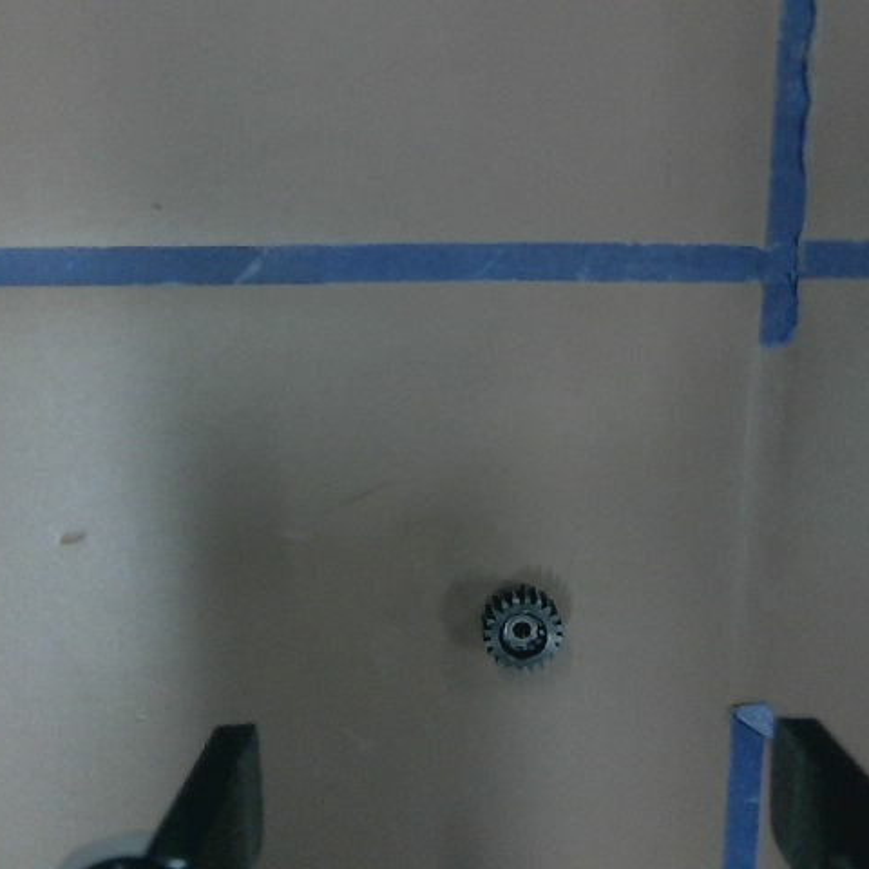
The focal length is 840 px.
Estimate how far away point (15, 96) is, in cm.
21.4
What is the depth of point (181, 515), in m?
0.231
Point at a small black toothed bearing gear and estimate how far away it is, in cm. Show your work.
Pixel: (522, 623)
Opposite edges: (522, 585), (522, 668)
Span in pixels = 668 - 585 = 83 px
True span ≈ 2.4 cm
Distance = focal length * true span / span in pixels = 840 * 2.4 / 83 = 24.3 cm
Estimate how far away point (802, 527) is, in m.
0.232
